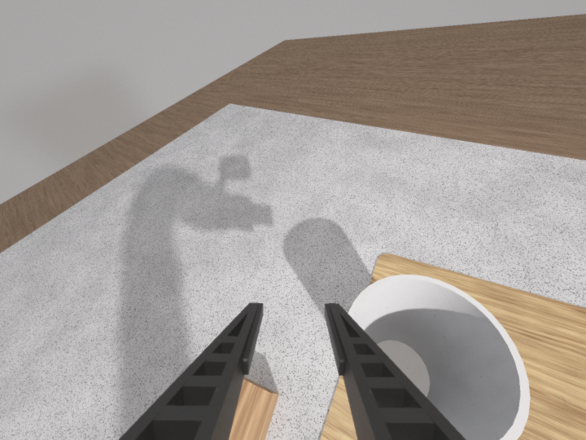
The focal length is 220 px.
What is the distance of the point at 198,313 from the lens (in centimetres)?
27.3

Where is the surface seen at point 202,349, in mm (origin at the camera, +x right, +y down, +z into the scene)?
(-101, 143, 245)

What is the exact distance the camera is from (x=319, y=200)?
0.35m

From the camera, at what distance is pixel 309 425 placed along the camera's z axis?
18.5 cm

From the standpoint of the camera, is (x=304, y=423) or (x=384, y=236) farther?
(x=384, y=236)

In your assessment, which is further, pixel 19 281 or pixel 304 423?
pixel 19 281

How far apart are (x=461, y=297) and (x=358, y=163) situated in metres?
0.30

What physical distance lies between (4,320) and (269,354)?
1.428 ft

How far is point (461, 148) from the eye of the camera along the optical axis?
1.141ft

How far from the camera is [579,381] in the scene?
16.5 cm

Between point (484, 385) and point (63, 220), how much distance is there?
2.350 feet

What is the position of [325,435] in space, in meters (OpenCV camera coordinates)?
(0.026, 0.174, 0.178)

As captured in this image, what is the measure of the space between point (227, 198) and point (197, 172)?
0.14m

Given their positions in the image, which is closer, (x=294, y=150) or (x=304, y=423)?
(x=304, y=423)

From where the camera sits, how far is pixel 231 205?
0.39m

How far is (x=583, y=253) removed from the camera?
0.22m

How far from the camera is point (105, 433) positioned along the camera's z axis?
215 millimetres
